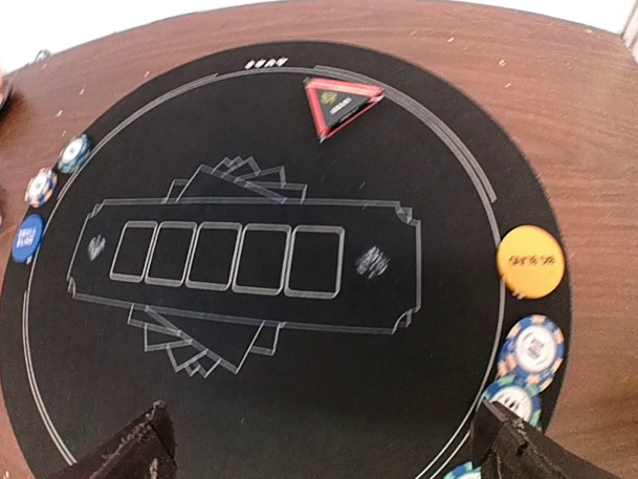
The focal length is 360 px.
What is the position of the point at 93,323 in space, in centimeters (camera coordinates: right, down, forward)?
(-17.0, 6.3, 22.6)

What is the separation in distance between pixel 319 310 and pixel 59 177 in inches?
11.95

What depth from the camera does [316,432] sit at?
7.17 inches

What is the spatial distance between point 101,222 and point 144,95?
0.154 meters

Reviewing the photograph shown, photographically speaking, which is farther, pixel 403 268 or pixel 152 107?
pixel 152 107

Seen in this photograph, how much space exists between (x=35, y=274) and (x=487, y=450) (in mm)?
354

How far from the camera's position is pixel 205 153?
278 millimetres

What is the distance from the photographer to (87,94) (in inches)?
14.19

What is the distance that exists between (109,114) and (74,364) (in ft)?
0.855

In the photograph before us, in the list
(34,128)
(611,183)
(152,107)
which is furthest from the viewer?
(34,128)

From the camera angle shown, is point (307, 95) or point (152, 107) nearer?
point (307, 95)

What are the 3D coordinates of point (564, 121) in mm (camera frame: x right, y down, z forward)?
(221, -107, 255)

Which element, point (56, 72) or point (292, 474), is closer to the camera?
point (292, 474)

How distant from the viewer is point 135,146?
29.6 centimetres

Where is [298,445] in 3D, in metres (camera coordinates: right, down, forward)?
(-0.012, 0.118, 0.180)

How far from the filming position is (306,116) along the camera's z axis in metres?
0.281

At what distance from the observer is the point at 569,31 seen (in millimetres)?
315

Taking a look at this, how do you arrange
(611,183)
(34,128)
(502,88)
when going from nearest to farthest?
(611,183)
(502,88)
(34,128)

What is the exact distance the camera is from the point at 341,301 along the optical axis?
214 mm

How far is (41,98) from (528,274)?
24.65 inches

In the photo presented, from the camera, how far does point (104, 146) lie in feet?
1.001

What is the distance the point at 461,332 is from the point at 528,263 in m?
0.065

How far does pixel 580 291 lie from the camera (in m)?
0.195
